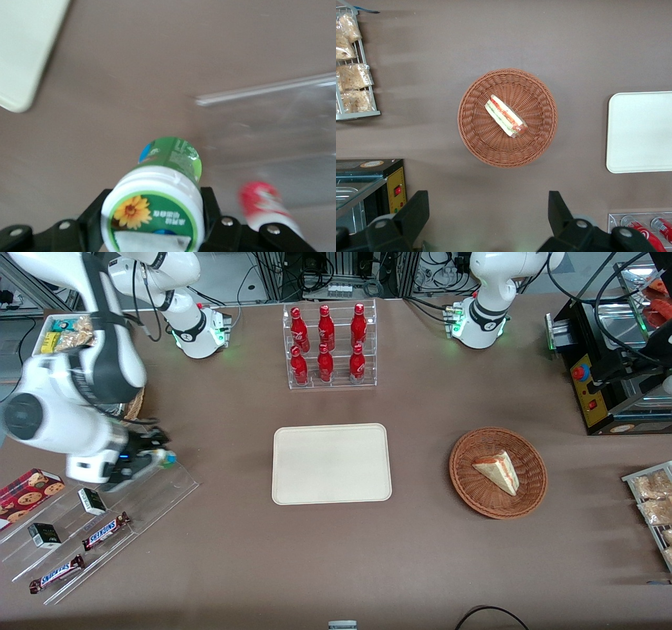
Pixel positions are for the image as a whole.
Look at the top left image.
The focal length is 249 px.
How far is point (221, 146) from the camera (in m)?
0.421
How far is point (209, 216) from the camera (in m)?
0.112
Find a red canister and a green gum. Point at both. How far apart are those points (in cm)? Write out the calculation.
Red canister: pixel (264, 204), depth ~ 29.1 cm
Green gum: pixel (157, 204), depth ~ 11.8 cm
Gap across the image ~ 13.2 cm
Depth gap = 29.1 - 11.8 = 17.3 cm
Distance = sqrt(gap across the image**2 + depth gap**2) = sqrt(13.2**2 + 17.3**2) = 21.8 cm
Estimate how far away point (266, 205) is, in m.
0.288
